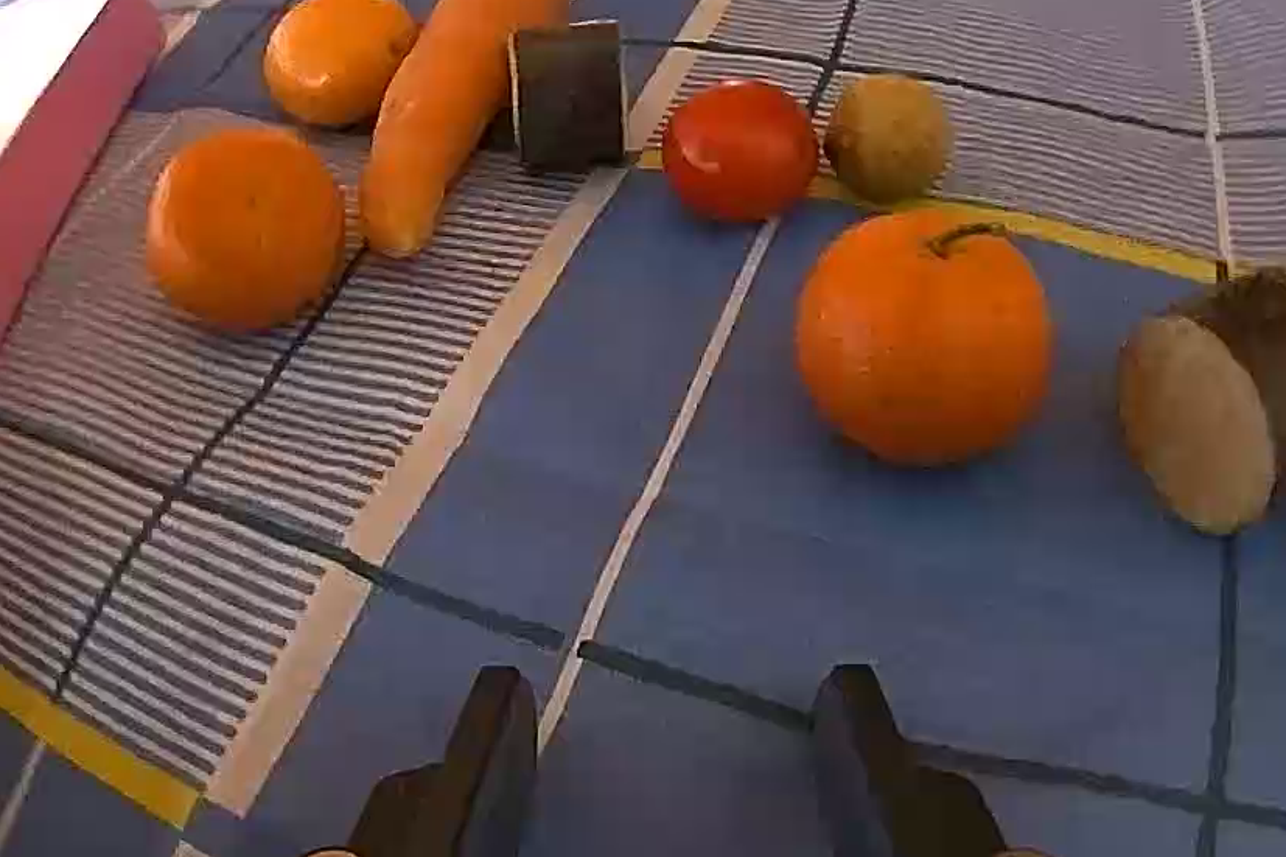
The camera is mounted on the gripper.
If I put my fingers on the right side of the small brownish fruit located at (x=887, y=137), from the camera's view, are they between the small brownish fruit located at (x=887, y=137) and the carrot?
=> no
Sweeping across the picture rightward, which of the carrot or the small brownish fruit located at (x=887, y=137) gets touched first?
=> the carrot
